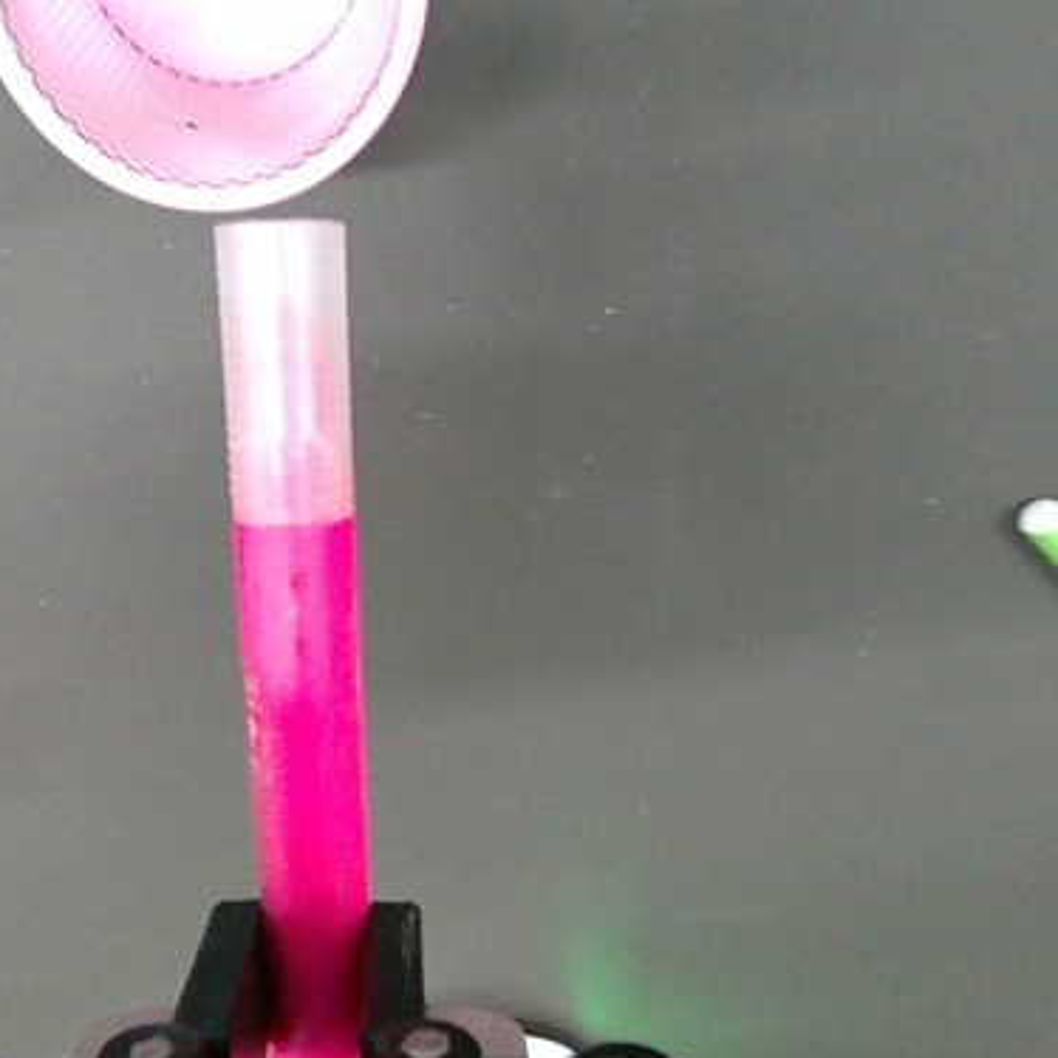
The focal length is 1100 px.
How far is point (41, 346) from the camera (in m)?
0.35
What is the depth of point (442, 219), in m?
0.34
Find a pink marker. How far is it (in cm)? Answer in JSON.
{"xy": [281, 270], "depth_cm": 12.6}
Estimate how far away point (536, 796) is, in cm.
50.5
